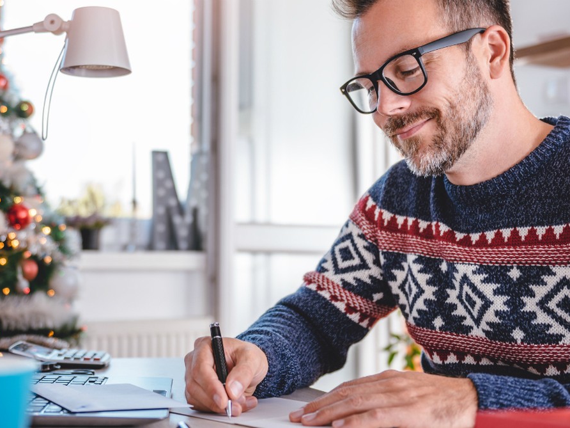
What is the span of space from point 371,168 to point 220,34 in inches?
35.4

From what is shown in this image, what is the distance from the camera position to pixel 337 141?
10.7ft

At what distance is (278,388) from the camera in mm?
1089

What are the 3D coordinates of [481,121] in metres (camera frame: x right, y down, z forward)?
(0.33, -0.16, 1.23)

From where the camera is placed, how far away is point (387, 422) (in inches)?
31.1

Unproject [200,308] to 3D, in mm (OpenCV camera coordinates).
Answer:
(-353, 398, 3056)

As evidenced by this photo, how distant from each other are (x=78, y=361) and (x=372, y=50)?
28.7 inches

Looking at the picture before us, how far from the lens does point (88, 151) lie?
295cm

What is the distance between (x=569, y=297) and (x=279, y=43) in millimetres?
2257

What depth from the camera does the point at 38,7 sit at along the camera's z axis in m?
2.91

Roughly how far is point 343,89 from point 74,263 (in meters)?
1.39

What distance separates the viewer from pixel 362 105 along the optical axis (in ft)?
10.7

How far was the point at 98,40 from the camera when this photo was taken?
4.04 ft

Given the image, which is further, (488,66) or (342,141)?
(342,141)

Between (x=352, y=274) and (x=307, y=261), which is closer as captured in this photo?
(x=352, y=274)

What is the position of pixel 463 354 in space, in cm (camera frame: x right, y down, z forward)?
(30, 23, 120)

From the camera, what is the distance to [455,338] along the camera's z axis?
3.96 ft

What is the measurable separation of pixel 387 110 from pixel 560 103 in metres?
1.63

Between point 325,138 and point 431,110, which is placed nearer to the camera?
point 431,110

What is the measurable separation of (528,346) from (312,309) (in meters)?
0.39

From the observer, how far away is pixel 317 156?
3.19 metres
